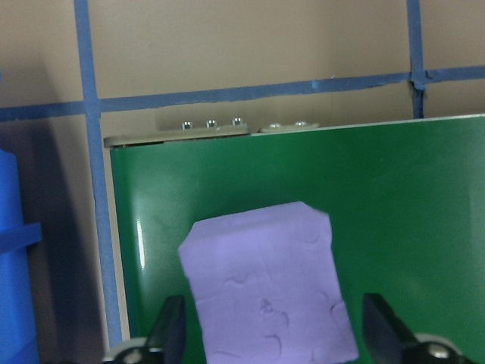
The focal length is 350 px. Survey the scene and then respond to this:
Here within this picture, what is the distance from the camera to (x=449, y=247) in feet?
0.63

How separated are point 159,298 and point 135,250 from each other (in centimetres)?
2.9

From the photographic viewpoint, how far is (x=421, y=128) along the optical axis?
0.19m

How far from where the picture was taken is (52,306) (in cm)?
26.1

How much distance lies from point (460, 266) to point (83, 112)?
26.4cm

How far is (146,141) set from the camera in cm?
18.8

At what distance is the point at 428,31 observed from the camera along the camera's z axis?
25.7cm

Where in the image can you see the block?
[269, 284]

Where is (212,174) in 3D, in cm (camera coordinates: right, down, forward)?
(-1.8, -0.4, 19.0)

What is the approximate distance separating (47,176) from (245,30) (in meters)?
0.18

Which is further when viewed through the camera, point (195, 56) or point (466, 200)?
point (195, 56)

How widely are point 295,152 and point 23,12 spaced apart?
226 mm

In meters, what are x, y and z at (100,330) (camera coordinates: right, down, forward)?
(-0.109, 0.111, 0.263)

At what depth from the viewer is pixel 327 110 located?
0.849 feet

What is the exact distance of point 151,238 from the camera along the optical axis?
0.629 feet

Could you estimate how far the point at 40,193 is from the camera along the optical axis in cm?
25.8

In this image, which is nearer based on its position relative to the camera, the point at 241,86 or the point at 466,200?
the point at 466,200
